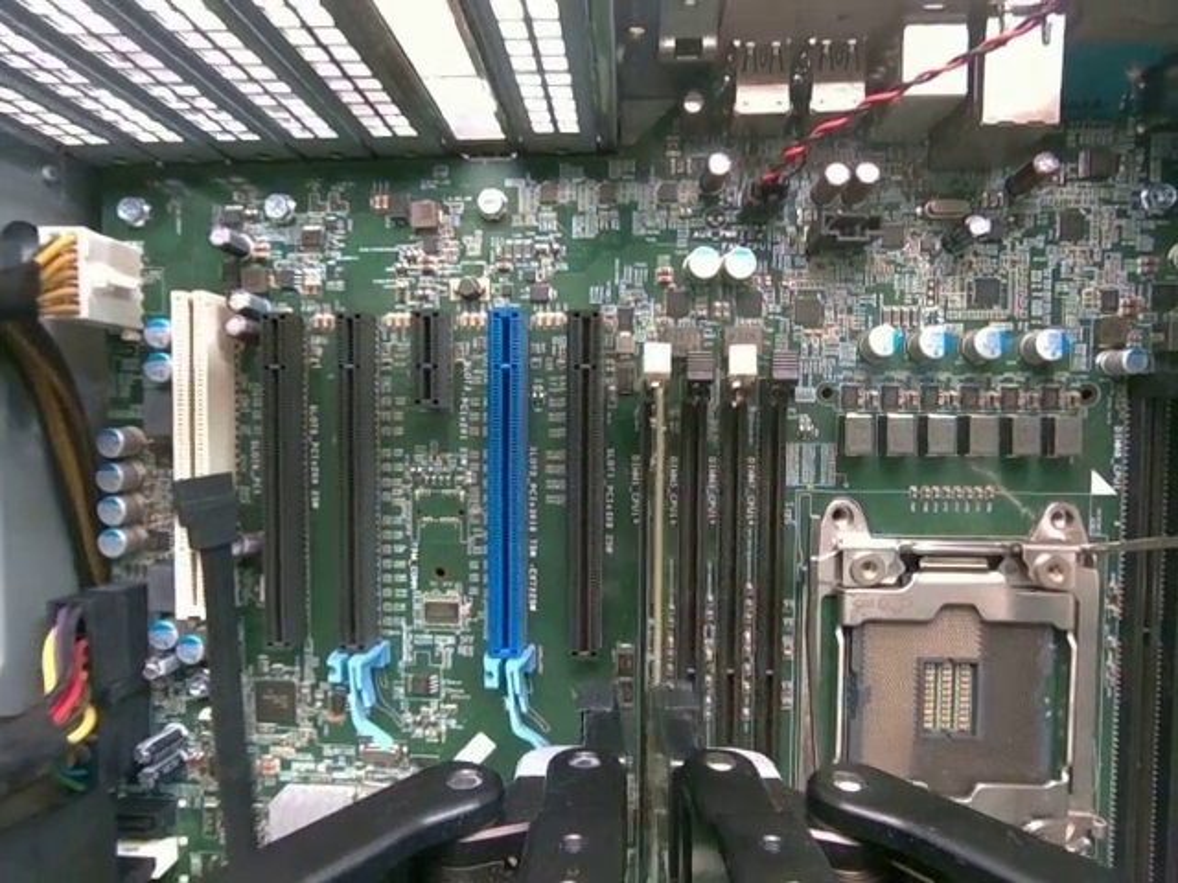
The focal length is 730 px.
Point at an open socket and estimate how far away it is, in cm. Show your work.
Location: (948, 681)
Endpoints: (836, 675), (1097, 675)
Size in the image = 1097 − 836 = 261 px
Physical size ≈ 6.7 cm
Depth = focal length × physical size ÷ size in the image = 730 × 6.7 ÷ 261 = 18.7 cm
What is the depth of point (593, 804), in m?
0.09
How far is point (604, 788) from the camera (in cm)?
9.3
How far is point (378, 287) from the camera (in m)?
0.20
